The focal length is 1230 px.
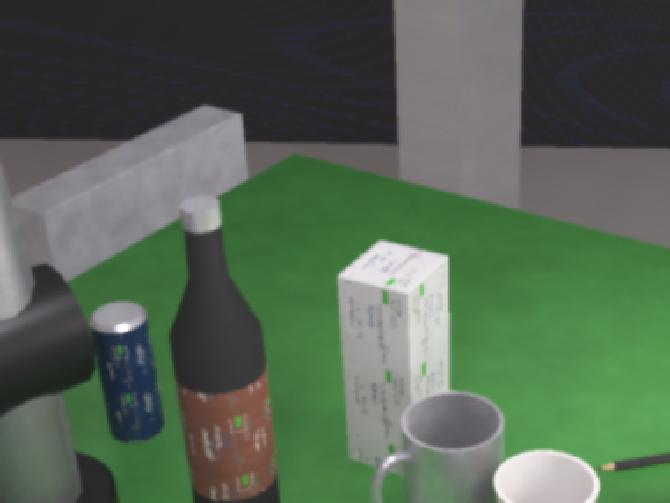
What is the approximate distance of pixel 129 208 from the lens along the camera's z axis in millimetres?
2466

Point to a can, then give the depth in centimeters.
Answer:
(127, 371), 114.7 centimeters

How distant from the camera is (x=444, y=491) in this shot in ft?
3.250

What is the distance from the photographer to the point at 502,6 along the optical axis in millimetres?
2834

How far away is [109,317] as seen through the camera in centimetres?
114.2

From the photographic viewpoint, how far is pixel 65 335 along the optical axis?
3.216 ft

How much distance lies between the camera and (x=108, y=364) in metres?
1.146

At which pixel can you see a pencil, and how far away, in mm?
(646,461), 1107 mm
